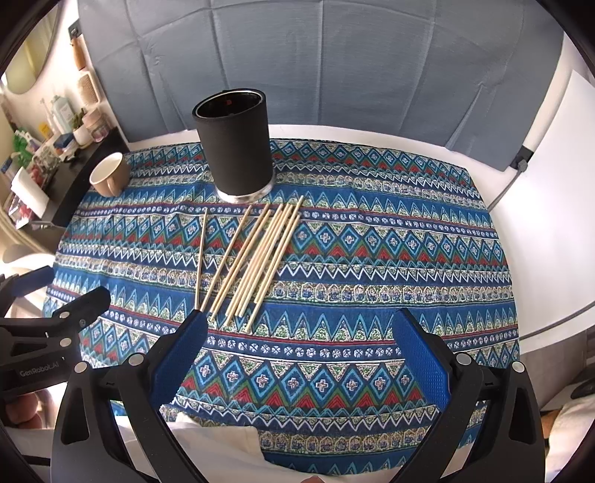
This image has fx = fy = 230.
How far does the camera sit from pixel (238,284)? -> approx. 291 mm
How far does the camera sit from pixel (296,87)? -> approx. 429 mm
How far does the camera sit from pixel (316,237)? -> approx. 325 mm
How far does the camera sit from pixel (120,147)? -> approx. 461 mm
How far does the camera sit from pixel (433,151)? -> approx. 493 mm
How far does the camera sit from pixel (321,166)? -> approx. 404 mm
